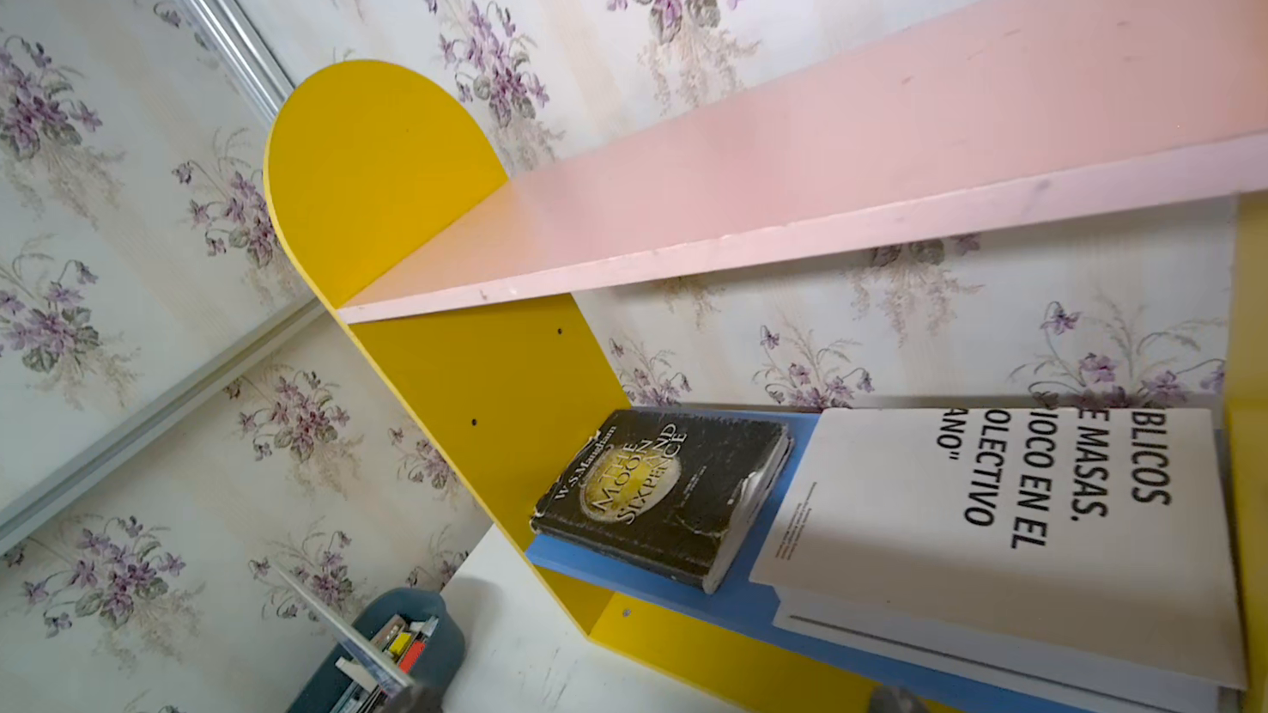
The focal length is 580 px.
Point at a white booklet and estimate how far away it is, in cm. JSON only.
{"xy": [1016, 542], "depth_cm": 30.6}
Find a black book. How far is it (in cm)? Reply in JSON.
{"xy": [656, 499], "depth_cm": 49.9}
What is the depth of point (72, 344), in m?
0.59
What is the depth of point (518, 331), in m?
0.56
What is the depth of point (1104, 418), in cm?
34.1
